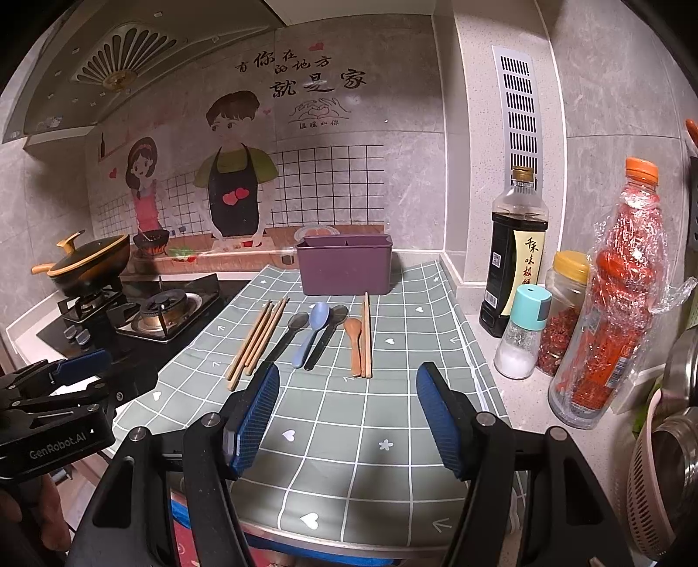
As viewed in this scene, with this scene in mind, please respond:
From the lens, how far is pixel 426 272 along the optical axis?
0.594m

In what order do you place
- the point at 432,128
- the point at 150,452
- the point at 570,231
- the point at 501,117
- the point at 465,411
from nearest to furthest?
the point at 150,452 < the point at 465,411 < the point at 501,117 < the point at 570,231 < the point at 432,128

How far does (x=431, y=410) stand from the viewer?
0.316ft

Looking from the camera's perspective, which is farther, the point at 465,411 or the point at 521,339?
the point at 521,339

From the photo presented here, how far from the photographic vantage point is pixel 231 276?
0.687 metres

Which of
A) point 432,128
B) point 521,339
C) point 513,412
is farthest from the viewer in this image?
point 432,128

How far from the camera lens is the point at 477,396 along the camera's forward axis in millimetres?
273

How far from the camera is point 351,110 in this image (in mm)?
512

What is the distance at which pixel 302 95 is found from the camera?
19.95 inches

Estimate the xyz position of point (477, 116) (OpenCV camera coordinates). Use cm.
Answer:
(20.8, -28.8, 32.3)

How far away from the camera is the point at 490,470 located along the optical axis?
5.1 cm

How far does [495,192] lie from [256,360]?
459mm

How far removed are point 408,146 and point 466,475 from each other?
2.042 ft

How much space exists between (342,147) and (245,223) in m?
0.324

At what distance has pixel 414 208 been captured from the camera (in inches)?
23.39

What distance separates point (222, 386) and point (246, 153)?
56.4 centimetres

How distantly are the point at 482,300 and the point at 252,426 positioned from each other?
45.7 cm

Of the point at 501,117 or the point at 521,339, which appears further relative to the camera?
the point at 501,117

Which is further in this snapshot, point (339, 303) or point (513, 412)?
point (339, 303)

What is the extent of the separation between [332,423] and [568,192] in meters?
0.531

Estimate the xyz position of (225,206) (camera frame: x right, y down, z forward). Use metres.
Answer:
(-0.337, -0.246, 0.659)

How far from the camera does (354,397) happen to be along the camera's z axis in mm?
298

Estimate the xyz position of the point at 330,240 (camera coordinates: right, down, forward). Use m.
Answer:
(-0.039, -0.122, 0.580)
